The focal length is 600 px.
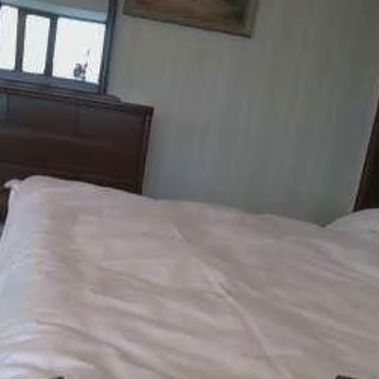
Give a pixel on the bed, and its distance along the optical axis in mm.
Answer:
(212, 320), 771 mm

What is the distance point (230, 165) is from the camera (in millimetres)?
3891

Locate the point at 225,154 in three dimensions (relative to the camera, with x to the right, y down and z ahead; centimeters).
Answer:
(23.0, -21.5, 387.1)

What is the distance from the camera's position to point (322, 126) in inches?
157.21

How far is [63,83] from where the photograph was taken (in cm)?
354.0

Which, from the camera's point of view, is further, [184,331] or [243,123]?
[243,123]

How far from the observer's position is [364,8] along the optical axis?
154.71 inches

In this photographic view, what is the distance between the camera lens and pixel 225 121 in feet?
12.588

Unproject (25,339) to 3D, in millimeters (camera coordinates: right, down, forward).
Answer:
(-185, 168, 653)

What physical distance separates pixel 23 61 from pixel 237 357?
3115 millimetres

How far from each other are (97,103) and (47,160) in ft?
1.304

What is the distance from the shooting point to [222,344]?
0.700 m

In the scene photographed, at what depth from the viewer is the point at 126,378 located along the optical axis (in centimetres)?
57.6

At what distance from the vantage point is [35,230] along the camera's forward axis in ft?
3.919

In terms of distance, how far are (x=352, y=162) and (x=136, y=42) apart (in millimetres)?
1631

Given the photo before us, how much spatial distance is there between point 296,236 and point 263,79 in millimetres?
2477

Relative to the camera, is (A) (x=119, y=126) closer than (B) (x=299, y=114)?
Yes

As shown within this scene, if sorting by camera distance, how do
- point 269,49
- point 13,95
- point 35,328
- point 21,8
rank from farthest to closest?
point 269,49 > point 21,8 > point 13,95 > point 35,328
